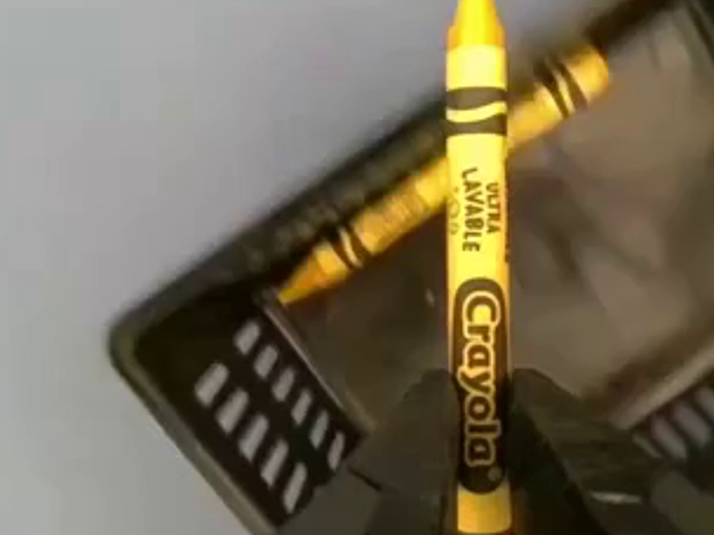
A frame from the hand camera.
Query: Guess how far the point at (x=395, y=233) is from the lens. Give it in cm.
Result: Roughly 17.9 cm.
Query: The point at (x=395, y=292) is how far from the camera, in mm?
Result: Roughly 188 mm.
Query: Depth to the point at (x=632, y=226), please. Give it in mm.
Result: Roughly 184 mm.
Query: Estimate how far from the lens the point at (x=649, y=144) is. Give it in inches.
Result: Roughly 7.0 in.
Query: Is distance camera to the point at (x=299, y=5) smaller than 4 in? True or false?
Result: False.
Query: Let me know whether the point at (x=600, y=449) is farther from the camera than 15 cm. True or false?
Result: False.
